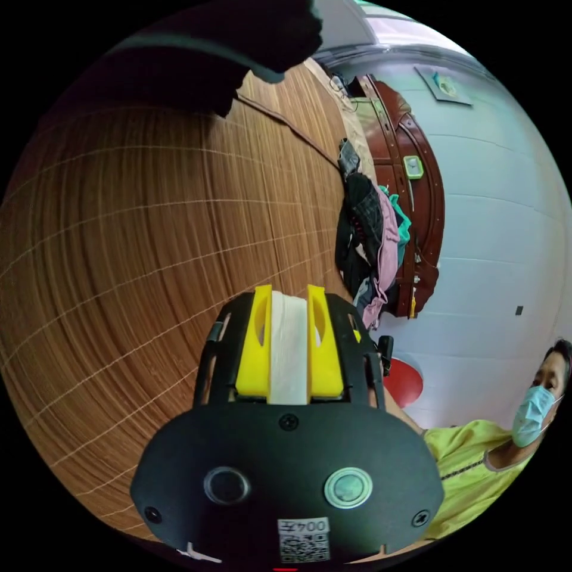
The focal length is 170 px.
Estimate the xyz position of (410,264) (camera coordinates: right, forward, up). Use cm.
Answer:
(101.0, 118.0, 22.9)

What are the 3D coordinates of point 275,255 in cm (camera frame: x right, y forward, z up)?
(-2.2, 27.0, 5.9)

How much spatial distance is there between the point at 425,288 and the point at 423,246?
380 mm

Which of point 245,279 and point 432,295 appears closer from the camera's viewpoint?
point 245,279

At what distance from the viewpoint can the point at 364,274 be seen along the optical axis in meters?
0.721

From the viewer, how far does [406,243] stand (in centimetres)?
103.6

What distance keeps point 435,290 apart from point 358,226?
1400 millimetres

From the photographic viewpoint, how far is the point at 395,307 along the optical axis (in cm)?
139.9

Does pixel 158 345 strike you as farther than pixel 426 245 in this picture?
No

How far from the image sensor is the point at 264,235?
24.4 cm

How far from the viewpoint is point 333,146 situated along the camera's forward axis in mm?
477

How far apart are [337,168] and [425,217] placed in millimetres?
1103

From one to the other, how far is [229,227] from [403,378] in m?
2.299

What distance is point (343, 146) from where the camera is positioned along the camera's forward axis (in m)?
0.529

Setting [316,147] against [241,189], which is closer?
[241,189]

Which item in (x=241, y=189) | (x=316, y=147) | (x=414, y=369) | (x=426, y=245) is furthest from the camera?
(x=414, y=369)

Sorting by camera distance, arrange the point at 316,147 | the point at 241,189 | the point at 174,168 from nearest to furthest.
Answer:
the point at 174,168 < the point at 241,189 < the point at 316,147

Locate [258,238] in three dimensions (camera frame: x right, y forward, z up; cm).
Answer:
(-4.4, 23.4, 7.7)

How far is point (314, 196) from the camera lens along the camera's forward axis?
375 mm

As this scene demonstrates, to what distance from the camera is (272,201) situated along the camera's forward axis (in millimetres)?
252

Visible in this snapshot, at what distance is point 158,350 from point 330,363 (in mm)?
156

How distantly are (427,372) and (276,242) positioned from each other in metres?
2.459

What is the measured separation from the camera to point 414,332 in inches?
60.33
